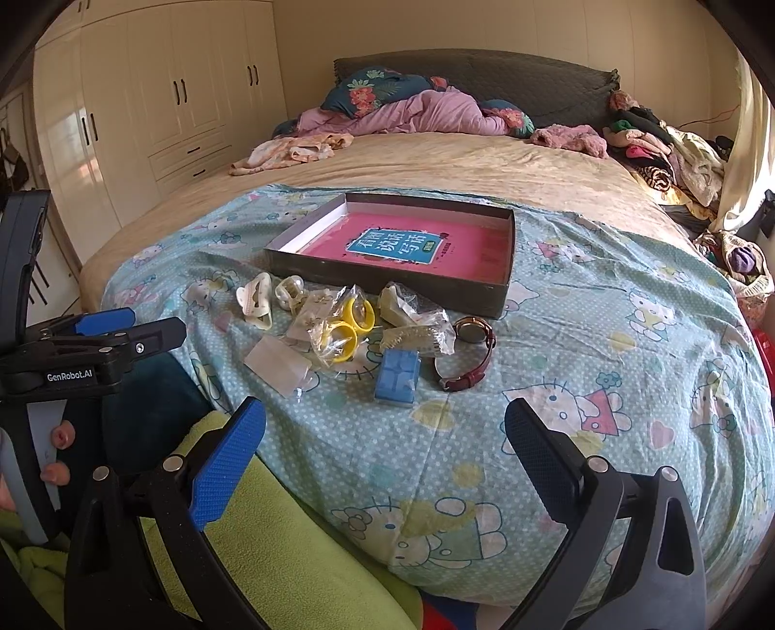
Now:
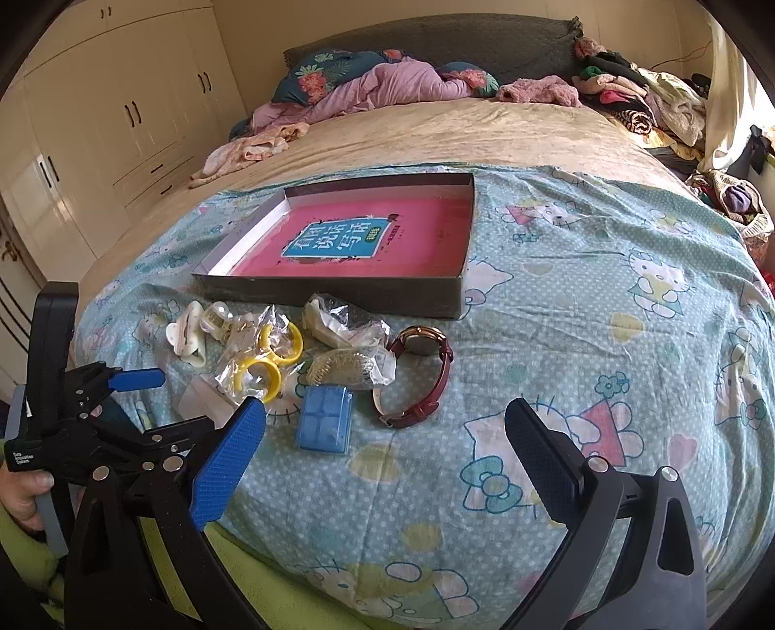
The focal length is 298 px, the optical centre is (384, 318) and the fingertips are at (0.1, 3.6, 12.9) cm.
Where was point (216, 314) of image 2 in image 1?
[292, 286]
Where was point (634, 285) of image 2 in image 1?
[631, 314]
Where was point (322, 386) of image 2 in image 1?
[398, 351]
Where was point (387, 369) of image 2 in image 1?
[449, 344]
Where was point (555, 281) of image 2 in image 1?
[571, 303]
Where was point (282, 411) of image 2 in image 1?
[353, 371]
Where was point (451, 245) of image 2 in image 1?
[493, 265]
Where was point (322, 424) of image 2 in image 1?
[399, 377]
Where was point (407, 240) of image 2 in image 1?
[457, 255]
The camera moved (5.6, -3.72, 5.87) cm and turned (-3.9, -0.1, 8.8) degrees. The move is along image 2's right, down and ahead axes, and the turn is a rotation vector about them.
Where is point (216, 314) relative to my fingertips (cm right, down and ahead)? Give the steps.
Same point in image 1: (292, 286)
Lens distortion: too large to triangulate
Estimated depth ≈ 25.7 cm
Right of the camera ≈ -16.4 cm
Down from the camera ≈ -0.4 cm
From the fingertips = (right, down, depth) - fingertips = (-16.4, -0.4, 25.7) - (0.1, 3.6, 12.9) = (-16.5, -4.0, 12.8) cm
Between the fingers? no
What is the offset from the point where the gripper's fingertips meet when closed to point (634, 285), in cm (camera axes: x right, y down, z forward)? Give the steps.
Same point in image 1: (631, 314)
Lens distortion: too large to triangulate
Estimated depth ≈ 20.7 cm
Right of the camera ≈ 23.7 cm
Down from the camera ≈ -3.1 cm
From the fingertips = (right, down, depth) - fingertips = (23.7, -3.1, 20.7) - (0.1, 3.6, 12.9) = (23.6, -6.7, 7.8) cm
Between the fingers? no
